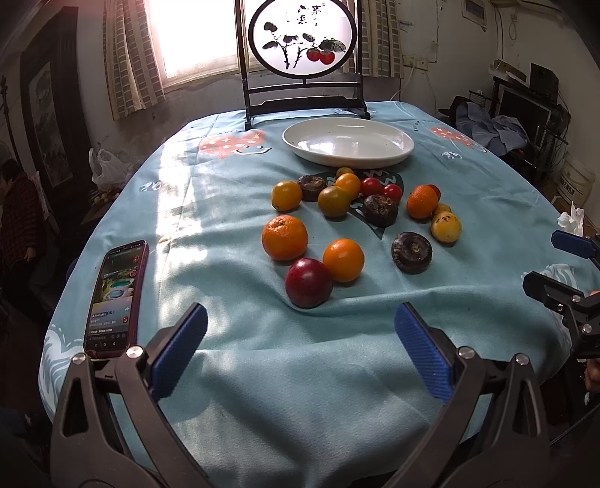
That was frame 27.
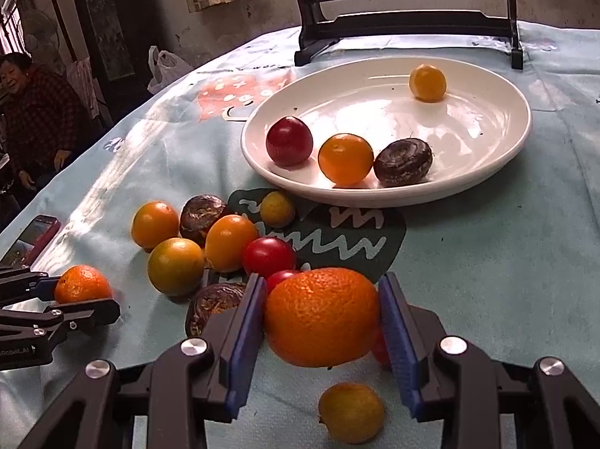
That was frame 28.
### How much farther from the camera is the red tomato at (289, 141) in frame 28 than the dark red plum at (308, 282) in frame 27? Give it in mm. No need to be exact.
91 millimetres

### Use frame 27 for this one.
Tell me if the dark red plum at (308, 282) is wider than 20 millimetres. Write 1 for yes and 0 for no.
1

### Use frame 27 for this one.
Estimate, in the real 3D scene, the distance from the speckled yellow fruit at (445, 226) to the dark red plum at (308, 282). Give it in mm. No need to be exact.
168 millimetres

